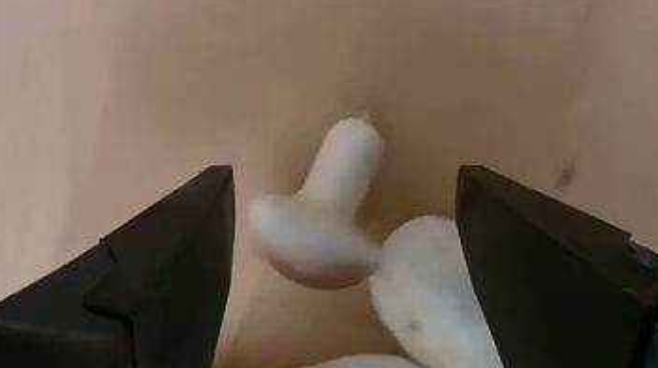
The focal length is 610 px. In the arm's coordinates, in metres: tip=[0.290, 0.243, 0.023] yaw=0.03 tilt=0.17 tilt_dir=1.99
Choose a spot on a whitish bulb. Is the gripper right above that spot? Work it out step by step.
Whitish bulb: at (433, 305)
Where the gripper would land: (351, 174)
Gap right in the picture ≈ 0.016 m
Gap up in the picture ≈ -0.024 m
Picture right, in the arm's axes = (cos(yaw), sin(yaw)) = (cos(0.03), sin(0.03)) = (1.000, 0.030)
Picture up, in the arm's axes = (-sin(yaw), cos(yaw)) = (-0.030, 1.000)
Move = gap right × picture right + gap up × picture up = 0.016 × (1.000, 0.030) + (-0.024) × (-0.030, 1.000) = (0.017, -0.024) m
Goal = tip + move = (0.290, 0.243) + (0.017, -0.024) = (0.307, 0.219) m
Length of the move = √(0.017² + (-0.024)²) = 0.029 m
Lined up (within 0.02 m)? 0.029 ≥ 0.02, so no
